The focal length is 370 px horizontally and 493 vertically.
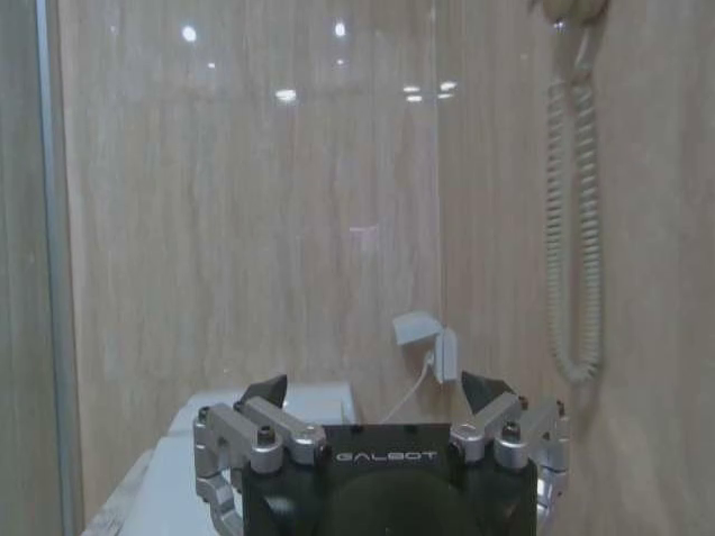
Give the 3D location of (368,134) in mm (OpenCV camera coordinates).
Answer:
(24, -233, 849)

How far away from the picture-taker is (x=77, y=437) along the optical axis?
2.807ft

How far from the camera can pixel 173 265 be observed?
2.798 feet

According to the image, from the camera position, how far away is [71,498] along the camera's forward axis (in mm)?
850

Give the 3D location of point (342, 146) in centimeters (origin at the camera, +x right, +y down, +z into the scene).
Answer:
(-3.6, -21.2, 85.1)

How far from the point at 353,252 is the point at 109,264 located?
1.877 feet

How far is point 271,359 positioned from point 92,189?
0.511 metres

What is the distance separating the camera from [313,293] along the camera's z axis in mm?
853

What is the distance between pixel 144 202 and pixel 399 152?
0.602m

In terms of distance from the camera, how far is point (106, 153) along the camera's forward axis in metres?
0.853

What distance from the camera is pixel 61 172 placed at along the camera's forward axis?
2.778 feet

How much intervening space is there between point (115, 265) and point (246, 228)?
0.317 m

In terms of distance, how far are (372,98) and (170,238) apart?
531mm

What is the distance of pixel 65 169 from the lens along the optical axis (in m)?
0.851

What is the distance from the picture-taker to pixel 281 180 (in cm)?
85.2

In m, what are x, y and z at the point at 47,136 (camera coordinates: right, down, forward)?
(-0.705, -0.224, 0.835)

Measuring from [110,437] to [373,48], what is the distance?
3.025 ft

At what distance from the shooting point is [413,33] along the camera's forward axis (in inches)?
33.21
